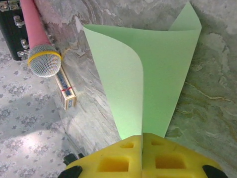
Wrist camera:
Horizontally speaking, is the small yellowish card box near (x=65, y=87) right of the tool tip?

no

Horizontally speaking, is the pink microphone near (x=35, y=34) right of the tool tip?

no

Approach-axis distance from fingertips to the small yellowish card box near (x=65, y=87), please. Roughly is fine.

23 cm

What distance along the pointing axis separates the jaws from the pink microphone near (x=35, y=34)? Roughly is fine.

26 cm

